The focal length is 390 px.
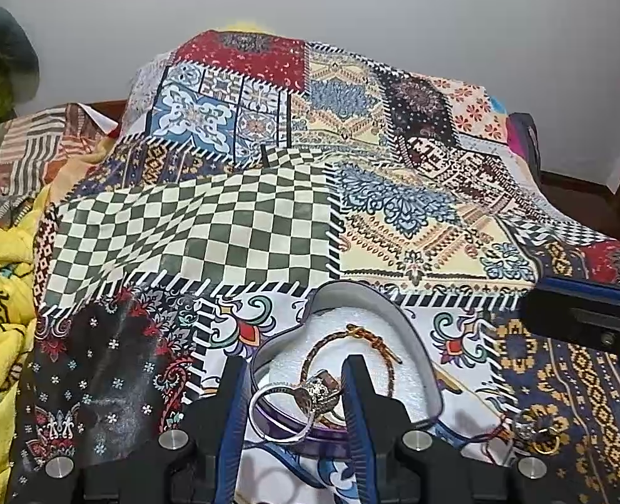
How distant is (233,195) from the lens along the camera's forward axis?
0.294 metres

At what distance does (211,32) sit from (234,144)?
0.330 metres

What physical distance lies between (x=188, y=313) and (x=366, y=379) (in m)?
0.159

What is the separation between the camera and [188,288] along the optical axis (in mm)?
242

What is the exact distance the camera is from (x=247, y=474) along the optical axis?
0.539ft

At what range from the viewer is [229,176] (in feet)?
1.062

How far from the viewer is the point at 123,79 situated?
1.287 meters

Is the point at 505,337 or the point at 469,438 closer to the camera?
the point at 469,438

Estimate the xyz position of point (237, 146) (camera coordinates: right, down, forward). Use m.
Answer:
(-0.102, -0.151, 0.525)

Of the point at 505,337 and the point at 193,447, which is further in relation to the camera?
the point at 505,337

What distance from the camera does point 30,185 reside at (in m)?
0.654

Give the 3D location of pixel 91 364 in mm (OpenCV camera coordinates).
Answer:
(-139, 70, 208)

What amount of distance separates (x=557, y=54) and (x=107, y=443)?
193.7 centimetres

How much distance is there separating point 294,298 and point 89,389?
0.468ft

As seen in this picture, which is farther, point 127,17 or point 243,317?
point 127,17

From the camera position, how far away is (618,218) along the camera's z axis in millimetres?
1668

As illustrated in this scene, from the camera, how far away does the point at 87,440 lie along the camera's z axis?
6.81 inches
